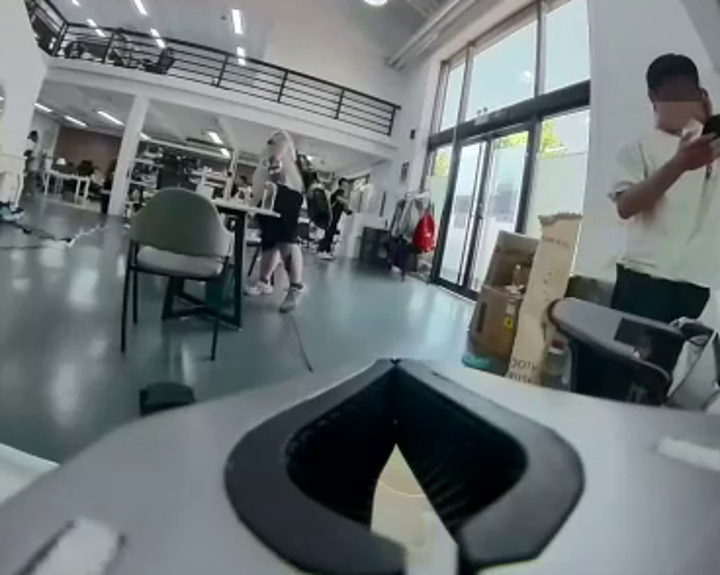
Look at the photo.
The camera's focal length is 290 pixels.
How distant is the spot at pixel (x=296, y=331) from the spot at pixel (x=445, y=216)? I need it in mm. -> Around 3484 mm, point to point.
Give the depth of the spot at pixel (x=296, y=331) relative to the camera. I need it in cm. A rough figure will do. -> Depth: 207 cm.
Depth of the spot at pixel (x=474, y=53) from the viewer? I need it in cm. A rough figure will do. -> Close to 394 cm.
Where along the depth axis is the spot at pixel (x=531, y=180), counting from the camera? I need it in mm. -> It's about 3025 mm away.
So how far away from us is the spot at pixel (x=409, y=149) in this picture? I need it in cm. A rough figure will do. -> Close to 543 cm.
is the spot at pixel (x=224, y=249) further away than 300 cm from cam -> no
